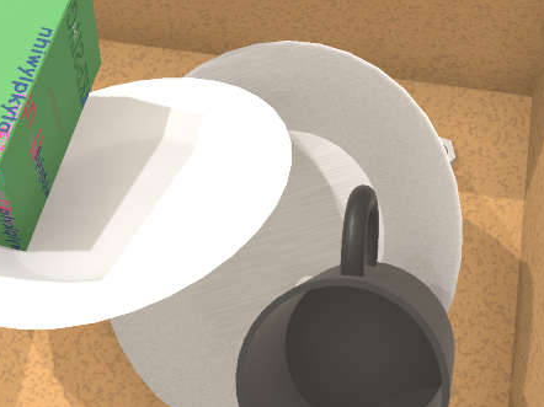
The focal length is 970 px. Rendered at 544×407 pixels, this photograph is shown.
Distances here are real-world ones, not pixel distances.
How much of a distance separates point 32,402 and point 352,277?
0.24 metres

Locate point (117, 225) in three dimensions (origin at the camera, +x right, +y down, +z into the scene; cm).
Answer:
(-7.5, 1.1, 47.4)

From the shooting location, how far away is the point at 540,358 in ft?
1.56

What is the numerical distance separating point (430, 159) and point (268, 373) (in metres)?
0.13

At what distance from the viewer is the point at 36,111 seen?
1.436ft

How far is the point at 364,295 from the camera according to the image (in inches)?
18.35

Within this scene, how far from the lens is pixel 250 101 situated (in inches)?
20.12

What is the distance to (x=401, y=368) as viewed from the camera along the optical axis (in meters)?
0.46

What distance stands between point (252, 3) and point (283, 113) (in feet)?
0.23

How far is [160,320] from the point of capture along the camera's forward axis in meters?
0.54

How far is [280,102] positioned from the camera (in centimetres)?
52.9

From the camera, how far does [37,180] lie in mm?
464

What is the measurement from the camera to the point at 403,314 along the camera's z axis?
46.3 centimetres

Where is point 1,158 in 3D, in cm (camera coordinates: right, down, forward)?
(-11.3, -1.9, 40.7)

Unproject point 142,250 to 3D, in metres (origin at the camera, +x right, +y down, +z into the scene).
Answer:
(-0.061, 0.022, 0.455)
